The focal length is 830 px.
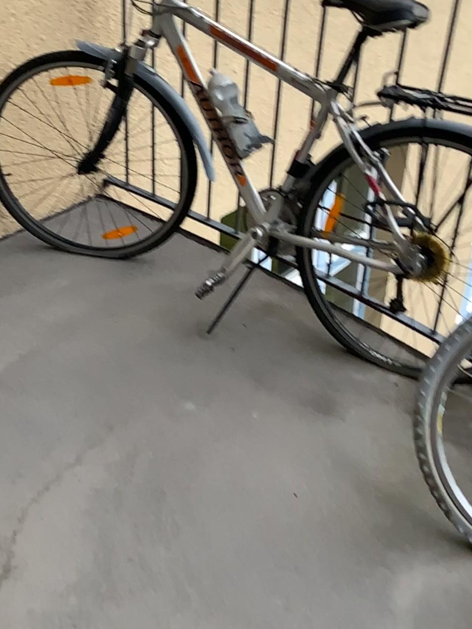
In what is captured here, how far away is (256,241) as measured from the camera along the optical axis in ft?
7.63

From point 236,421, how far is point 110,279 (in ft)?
2.40

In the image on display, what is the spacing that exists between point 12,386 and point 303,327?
2.69 feet

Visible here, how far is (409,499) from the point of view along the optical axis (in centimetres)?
187

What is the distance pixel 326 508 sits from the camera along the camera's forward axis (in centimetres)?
184

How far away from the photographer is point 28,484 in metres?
1.85

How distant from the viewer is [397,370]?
7.45ft

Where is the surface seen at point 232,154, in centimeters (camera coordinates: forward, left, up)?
(230, 1, 45)

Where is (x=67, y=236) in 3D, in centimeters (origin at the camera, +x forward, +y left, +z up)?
(272, 55, 25)

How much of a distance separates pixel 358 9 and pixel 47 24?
3.64 ft

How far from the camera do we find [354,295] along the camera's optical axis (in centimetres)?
233

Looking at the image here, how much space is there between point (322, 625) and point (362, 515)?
0.29 metres

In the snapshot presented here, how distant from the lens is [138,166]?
123 inches

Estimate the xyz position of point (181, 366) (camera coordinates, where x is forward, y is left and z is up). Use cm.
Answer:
(222, 14, -14)

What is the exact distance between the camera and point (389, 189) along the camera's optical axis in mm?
2152

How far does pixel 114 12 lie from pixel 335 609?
2048 millimetres

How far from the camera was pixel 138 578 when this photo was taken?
1671 mm

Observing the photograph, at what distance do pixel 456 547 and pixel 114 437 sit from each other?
2.60ft
